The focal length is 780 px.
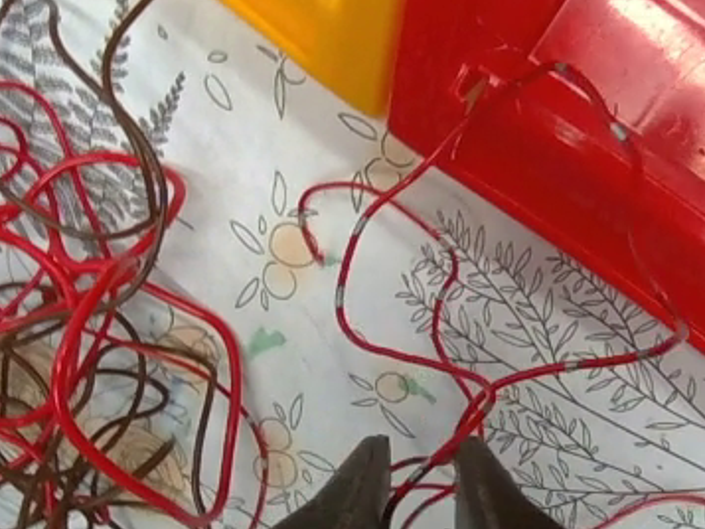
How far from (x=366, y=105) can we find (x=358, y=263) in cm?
4.9

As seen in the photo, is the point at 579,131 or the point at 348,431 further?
the point at 348,431

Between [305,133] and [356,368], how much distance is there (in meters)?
0.059

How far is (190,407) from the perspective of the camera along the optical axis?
215mm

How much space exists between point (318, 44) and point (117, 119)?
76mm

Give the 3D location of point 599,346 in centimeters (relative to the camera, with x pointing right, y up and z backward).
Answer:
(5.7, -1.9, -17.5)

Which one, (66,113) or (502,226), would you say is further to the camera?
(66,113)

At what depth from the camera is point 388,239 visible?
7.45 inches

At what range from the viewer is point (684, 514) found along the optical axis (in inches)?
6.78

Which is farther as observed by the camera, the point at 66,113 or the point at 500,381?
the point at 66,113

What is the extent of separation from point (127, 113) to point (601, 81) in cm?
11.6

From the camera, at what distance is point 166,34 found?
202 millimetres

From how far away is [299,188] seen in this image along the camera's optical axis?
0.641 ft

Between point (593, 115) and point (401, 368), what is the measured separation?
0.274 ft

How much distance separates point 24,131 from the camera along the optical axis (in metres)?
0.220

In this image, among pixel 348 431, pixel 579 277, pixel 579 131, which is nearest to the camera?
pixel 579 131

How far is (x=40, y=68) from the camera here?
0.216 m

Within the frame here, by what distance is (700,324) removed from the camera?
0.135 meters

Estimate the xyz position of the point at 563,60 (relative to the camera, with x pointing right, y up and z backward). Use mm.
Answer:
(45, 43, -167)

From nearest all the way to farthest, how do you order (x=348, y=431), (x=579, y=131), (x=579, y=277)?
1. (x=579, y=131)
2. (x=579, y=277)
3. (x=348, y=431)

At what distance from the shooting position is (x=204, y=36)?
0.199 metres

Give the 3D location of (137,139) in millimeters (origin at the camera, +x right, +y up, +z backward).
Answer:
(-52, 30, -202)
